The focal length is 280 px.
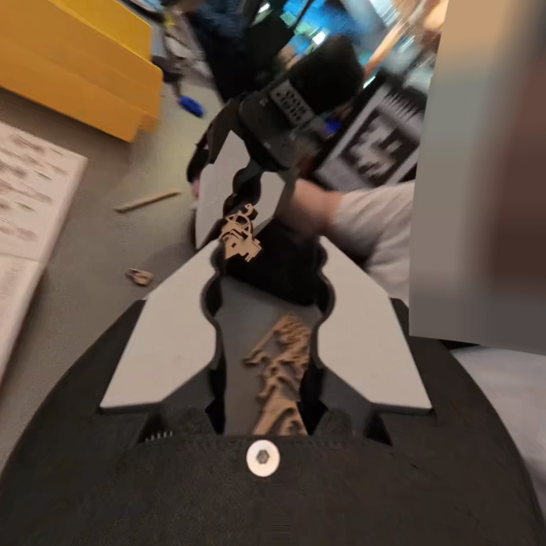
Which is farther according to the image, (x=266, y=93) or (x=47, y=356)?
(x=266, y=93)

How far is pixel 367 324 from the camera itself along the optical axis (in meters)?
0.083

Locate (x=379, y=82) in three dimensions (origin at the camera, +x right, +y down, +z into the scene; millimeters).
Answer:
(259, -468, 667)

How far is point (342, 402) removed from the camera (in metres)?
0.070

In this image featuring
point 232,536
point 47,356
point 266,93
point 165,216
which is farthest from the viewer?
point 165,216

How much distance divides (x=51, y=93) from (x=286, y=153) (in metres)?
0.264

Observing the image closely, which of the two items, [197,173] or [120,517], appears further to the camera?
[197,173]

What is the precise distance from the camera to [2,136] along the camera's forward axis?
0.780 ft

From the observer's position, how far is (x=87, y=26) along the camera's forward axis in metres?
0.253

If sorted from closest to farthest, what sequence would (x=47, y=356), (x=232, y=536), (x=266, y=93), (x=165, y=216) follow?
(x=232, y=536) < (x=47, y=356) < (x=266, y=93) < (x=165, y=216)

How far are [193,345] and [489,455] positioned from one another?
69mm

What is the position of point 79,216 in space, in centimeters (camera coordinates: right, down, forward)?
(-16.6, -4.8, 23.4)

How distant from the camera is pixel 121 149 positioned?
0.336 m

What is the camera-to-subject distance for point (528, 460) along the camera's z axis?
0.249 meters

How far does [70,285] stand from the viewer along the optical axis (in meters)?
0.193

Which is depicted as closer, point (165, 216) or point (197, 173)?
point (197, 173)

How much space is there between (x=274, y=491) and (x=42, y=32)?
0.393 meters

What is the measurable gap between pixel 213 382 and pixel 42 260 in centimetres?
18.7

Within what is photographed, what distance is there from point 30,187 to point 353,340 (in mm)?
277

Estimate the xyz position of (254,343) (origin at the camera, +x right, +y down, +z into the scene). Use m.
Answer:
(-0.018, 0.065, 0.261)

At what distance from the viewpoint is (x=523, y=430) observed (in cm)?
25.8

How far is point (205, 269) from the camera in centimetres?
10.8

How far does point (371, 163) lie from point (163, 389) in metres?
0.783
